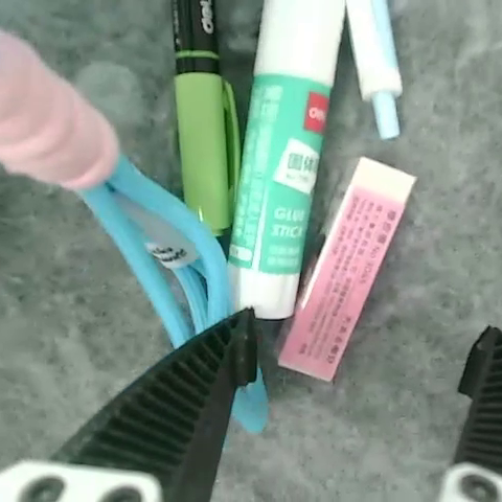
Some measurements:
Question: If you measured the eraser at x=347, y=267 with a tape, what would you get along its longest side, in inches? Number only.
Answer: 2.5

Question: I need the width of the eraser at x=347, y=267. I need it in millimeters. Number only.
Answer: 17

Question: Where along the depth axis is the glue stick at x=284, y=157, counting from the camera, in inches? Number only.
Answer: 4.8

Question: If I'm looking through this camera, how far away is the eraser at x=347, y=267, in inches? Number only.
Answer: 5.2

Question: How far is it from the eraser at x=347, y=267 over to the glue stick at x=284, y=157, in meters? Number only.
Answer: 0.035

